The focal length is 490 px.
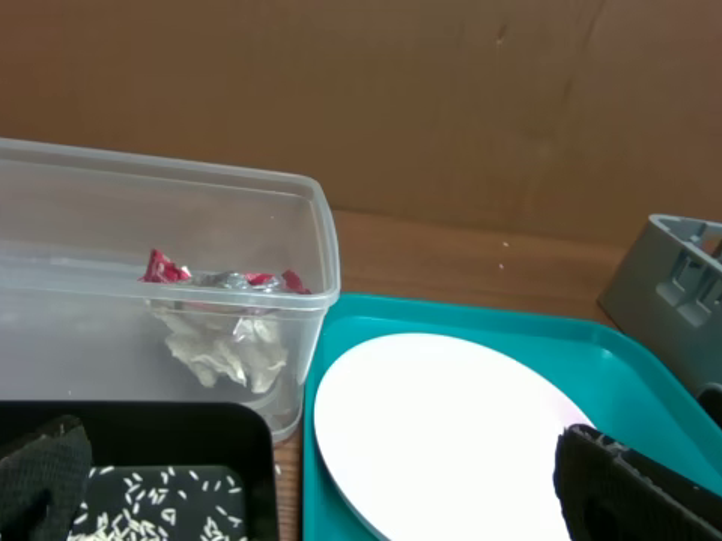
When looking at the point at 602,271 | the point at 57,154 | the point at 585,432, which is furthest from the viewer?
the point at 602,271

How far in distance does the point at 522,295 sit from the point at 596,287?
115 millimetres

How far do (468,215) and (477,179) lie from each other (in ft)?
0.163

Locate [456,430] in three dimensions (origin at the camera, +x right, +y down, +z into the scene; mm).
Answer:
(59, 100, 310)

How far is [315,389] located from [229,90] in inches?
14.67

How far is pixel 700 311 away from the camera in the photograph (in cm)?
42.7

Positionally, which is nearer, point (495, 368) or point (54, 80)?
point (495, 368)

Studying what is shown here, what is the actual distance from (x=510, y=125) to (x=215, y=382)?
0.472m

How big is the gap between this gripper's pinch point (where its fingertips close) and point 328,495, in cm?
19.7

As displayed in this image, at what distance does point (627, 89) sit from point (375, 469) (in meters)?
0.543

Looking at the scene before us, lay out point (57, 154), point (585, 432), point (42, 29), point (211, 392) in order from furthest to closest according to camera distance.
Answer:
point (42, 29) → point (57, 154) → point (211, 392) → point (585, 432)

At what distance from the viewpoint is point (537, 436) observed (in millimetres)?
322

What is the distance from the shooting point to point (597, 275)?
2.004 feet

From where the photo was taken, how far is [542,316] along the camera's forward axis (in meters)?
0.455

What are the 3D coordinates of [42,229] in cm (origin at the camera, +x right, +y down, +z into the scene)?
(-26.3, -3.4, 38.4)

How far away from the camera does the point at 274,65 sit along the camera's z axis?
0.533 m

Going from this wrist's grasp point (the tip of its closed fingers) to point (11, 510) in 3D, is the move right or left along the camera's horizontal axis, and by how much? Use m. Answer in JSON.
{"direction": "left", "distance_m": 0.044}

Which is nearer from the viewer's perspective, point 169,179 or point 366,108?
point 169,179

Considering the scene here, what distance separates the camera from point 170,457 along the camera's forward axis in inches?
10.18

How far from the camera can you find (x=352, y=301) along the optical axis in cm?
42.1

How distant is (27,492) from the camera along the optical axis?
72 mm

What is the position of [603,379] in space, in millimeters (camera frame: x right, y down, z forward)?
(202, 91, 421)

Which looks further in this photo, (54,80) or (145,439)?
(54,80)

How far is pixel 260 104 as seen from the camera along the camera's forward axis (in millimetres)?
554

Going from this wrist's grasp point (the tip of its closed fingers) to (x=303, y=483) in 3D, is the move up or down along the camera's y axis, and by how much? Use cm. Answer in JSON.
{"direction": "down", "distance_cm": 8.0}

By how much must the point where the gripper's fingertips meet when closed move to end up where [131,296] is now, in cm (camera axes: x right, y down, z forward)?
(-10.2, -2.1, 13.1)

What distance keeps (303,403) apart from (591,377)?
0.250 metres
